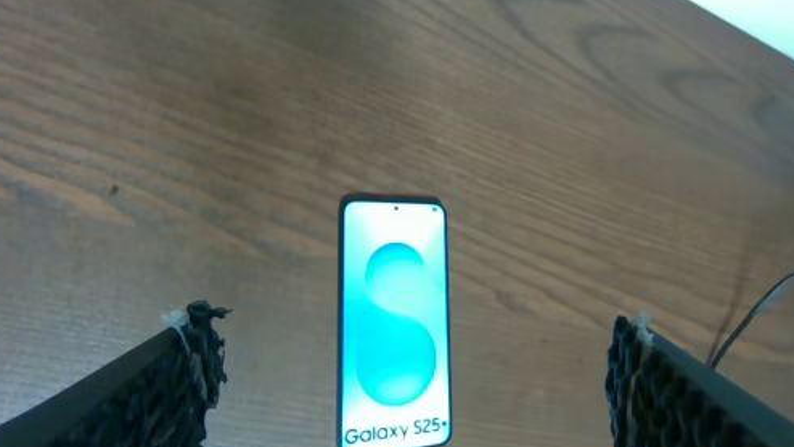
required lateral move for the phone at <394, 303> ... left
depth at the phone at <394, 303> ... 337 mm
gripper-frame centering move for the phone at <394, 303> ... 16 mm to the left; 154 mm down
